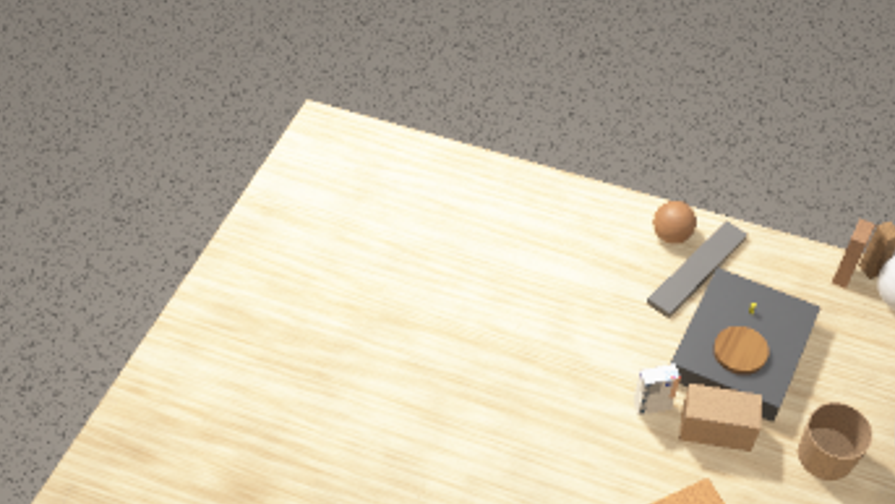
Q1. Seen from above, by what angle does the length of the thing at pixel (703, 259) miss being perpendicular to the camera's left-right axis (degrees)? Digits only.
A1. 46

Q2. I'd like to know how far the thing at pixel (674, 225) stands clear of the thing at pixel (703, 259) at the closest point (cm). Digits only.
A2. 1.3

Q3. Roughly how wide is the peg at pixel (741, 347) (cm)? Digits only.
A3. 4.7

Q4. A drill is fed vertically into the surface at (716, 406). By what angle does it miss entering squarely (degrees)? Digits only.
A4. 1

